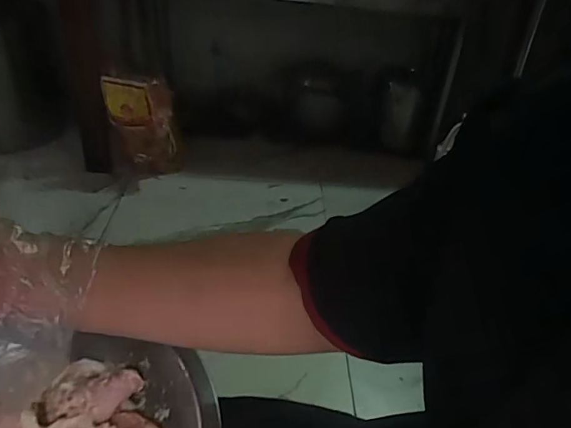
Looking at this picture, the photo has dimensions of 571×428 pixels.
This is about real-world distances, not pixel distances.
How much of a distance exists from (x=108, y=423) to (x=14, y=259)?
23.1 centimetres

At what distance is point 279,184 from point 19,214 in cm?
72.3

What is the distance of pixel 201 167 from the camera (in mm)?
1564

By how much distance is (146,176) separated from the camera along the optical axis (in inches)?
58.22

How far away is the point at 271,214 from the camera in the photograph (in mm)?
1431

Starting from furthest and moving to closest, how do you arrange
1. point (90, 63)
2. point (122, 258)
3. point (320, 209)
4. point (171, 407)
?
point (320, 209), point (90, 63), point (171, 407), point (122, 258)

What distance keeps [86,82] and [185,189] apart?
0.386m

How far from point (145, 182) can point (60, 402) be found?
1.001 meters

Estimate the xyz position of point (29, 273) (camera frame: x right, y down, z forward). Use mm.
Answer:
(-170, 40, 337)

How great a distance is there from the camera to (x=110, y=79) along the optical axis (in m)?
1.295

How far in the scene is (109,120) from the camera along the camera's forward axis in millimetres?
1409

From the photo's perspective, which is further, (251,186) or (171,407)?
(251,186)

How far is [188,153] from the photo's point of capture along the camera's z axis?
5.024 feet

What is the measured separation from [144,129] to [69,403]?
0.994 meters

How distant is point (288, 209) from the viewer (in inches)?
56.61

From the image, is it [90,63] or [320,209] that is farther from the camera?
[320,209]

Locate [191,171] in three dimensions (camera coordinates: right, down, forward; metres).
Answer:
(-0.292, -0.133, 1.555)

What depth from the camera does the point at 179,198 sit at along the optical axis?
56.36 inches

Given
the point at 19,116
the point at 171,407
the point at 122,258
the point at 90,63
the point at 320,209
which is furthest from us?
the point at 19,116

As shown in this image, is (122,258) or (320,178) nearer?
(122,258)

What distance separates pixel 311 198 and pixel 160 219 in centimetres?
44.8

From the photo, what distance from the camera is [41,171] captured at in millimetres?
1487

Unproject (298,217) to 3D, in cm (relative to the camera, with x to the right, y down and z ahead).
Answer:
(4.0, 1.0, 142.6)
